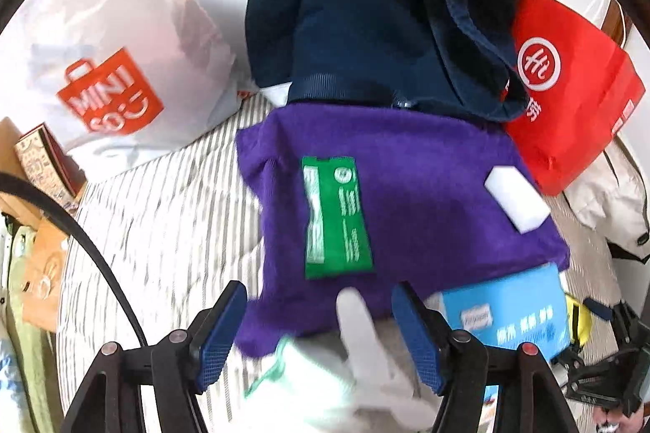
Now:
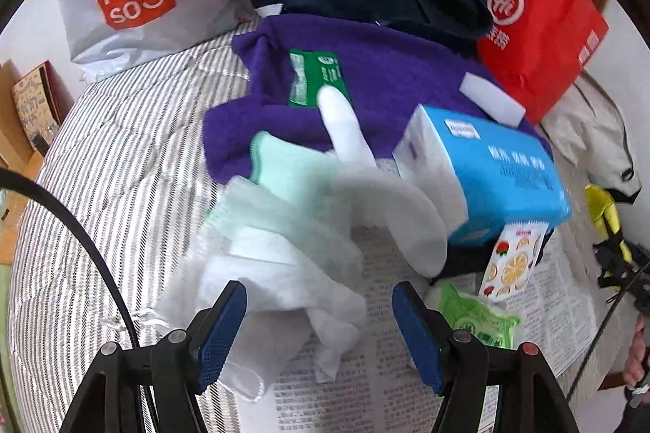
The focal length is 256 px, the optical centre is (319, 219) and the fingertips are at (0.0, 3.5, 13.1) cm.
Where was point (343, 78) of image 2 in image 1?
[362, 205]
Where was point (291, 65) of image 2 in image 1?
[304, 190]
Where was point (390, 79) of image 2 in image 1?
[412, 195]
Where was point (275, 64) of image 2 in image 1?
[286, 191]
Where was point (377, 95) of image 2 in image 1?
[399, 230]
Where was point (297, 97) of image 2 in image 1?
[313, 250]
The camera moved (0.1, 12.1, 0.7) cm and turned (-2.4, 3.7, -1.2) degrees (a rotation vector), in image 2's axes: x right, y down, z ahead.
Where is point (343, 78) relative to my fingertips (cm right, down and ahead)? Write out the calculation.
Same point in image 1: (362, 205)
Lens distortion: too large to triangulate
Depth ≈ 23.4 cm
Right of the camera ≈ 2.4 cm
Down from the camera ≈ -14.5 cm
From the fingertips = (right, down, depth) − fingertips = (2.4, -14.5, 23.4) − (0.0, 3.5, 13.1) = (2.4, -18.0, 10.3) cm
Between the fingers? no
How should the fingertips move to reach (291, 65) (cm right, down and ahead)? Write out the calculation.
Same point in image 1: (304, 190)
Lens distortion: too large to triangulate
Depth ≈ 22.7 cm
Right of the camera ≈ -2.9 cm
Down from the camera ≈ -15.7 cm
From the fingertips = (right, down, depth) − fingertips = (-2.9, -15.7, 22.7) − (0.0, 3.5, 13.1) = (-2.9, -19.2, 9.6) cm
Between the fingers? no
